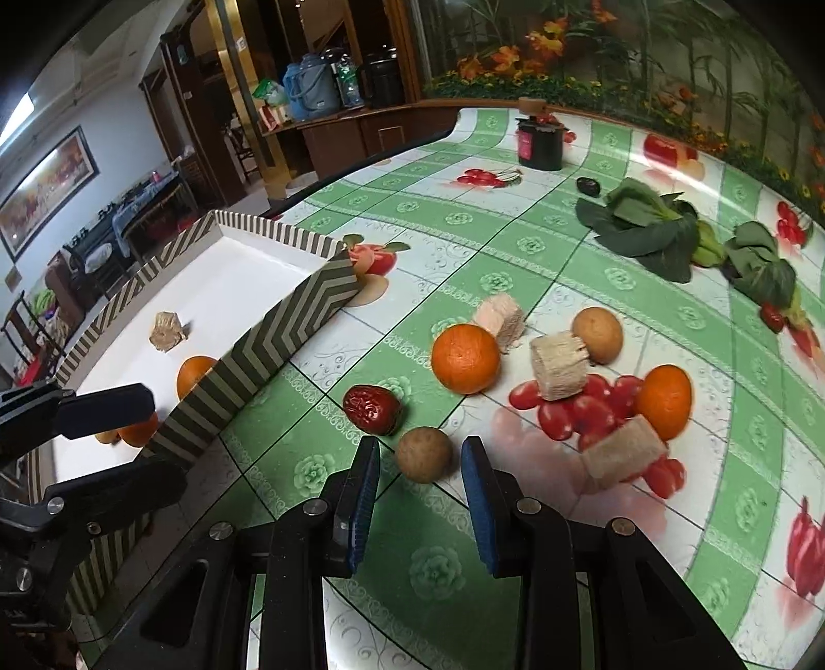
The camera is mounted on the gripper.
Question: Does the red date @ 373,410 surpass 4cm in width?
Answer: Nope

Question: Measure the red date @ 373,410 to the big orange @ 465,358, straight line. A rough figure will do.
Answer: 4cm

